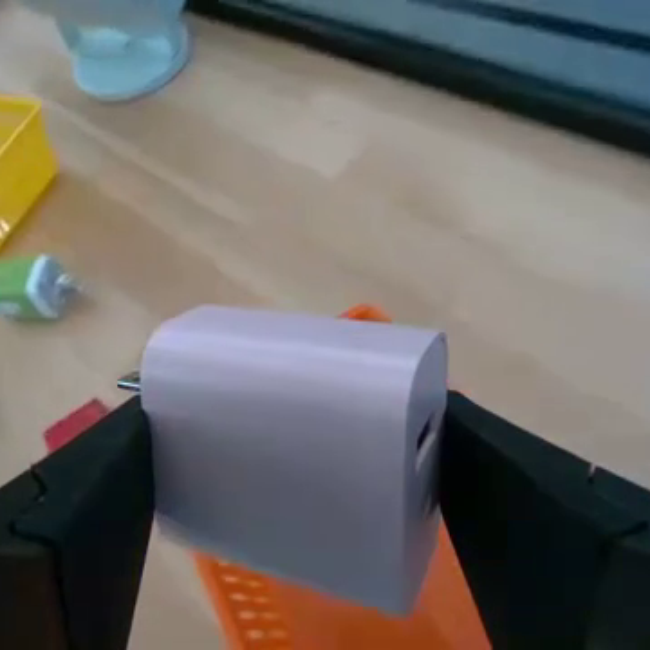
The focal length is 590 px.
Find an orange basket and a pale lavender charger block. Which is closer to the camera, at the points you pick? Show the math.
Orange basket: pixel (293, 605), depth ≈ 22.8 cm
Pale lavender charger block: pixel (293, 459), depth ≈ 8.6 cm
Comparison: 8.6 < 22.8
Answer: pale lavender charger block
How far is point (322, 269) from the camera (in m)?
0.340
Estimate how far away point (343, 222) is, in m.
0.353
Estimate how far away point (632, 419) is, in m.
0.255
